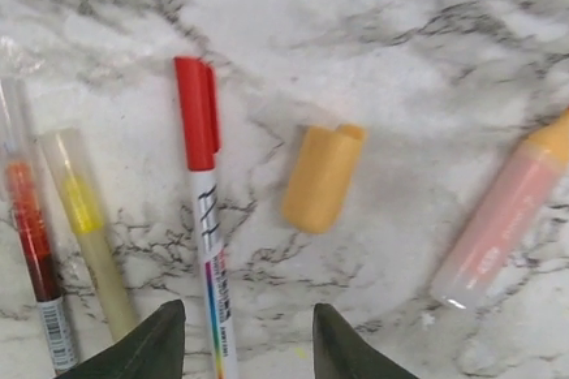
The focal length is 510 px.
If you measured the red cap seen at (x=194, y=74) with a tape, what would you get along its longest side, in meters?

0.041 m

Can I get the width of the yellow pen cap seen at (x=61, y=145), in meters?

0.013 m

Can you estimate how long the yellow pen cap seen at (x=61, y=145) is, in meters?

0.040 m

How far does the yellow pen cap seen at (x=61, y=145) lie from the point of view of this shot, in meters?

0.193 m

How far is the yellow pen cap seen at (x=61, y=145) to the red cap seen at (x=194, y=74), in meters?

0.058 m

